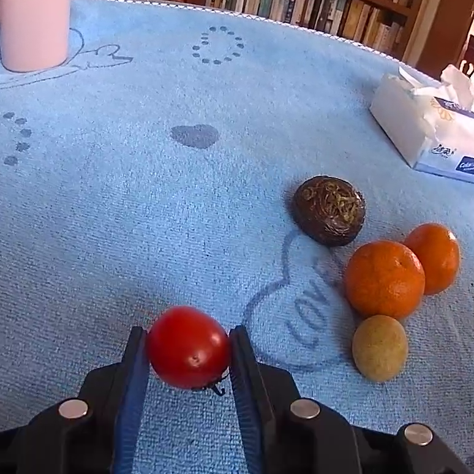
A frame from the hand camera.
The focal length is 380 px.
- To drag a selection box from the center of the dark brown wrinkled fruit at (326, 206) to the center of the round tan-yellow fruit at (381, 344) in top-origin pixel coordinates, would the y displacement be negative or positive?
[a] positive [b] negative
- a
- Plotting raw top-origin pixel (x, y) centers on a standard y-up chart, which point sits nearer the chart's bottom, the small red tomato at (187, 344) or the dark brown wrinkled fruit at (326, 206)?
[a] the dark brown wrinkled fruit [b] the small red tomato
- a
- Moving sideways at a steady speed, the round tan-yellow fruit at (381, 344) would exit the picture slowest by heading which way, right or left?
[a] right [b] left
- b
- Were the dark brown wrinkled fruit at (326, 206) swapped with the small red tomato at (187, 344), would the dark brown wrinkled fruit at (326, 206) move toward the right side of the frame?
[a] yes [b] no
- b
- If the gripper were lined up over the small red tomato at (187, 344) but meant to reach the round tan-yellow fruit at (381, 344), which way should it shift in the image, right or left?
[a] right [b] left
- a
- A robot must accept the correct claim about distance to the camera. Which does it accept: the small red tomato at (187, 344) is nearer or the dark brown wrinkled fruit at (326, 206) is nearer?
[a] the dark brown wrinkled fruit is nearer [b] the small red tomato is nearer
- b
